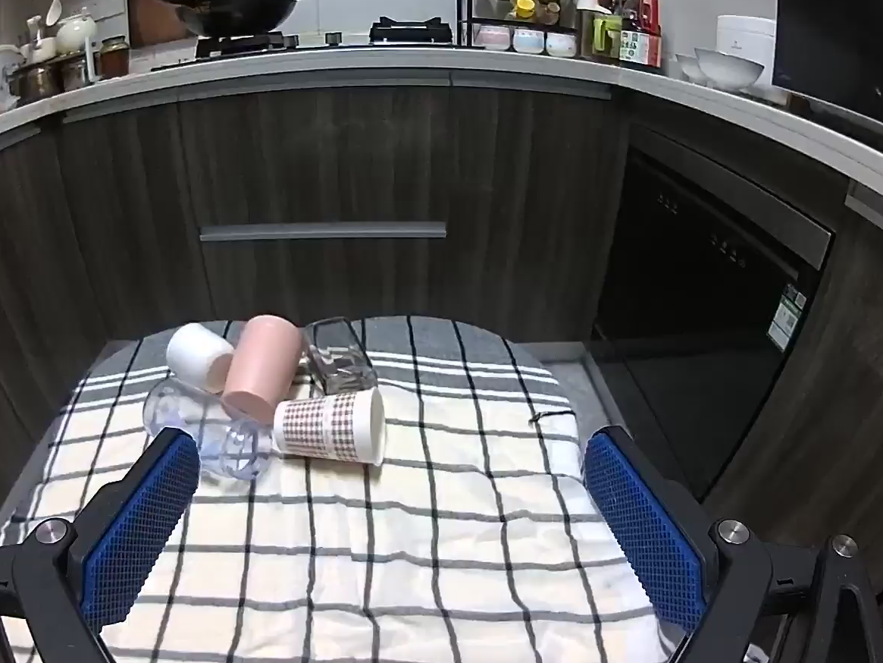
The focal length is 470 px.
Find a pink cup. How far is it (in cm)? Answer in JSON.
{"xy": [255, 387], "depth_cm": 43.7}
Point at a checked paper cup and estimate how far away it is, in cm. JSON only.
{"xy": [339, 428], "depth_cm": 39.2}
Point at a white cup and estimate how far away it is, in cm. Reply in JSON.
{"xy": [196, 356], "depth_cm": 47.5}
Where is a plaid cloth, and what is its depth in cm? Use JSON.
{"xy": [441, 603], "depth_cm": 29.7}
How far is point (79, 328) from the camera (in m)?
1.068
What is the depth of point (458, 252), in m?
1.077
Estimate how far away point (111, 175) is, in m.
0.967
